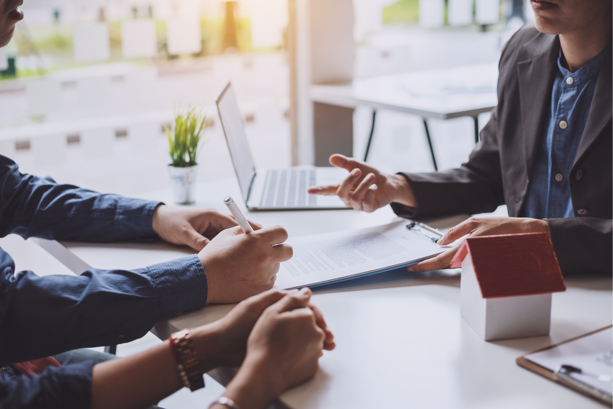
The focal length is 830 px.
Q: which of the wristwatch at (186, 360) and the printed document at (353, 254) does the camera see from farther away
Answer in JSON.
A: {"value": "printed document"}
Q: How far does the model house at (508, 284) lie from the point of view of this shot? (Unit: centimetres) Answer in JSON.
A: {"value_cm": 97.6}
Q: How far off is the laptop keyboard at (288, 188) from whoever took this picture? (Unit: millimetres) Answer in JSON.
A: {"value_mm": 1622}
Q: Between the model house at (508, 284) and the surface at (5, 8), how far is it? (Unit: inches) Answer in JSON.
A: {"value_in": 32.5}
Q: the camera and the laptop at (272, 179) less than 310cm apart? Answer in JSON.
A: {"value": true}
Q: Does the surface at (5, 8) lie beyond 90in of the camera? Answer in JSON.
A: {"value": false}
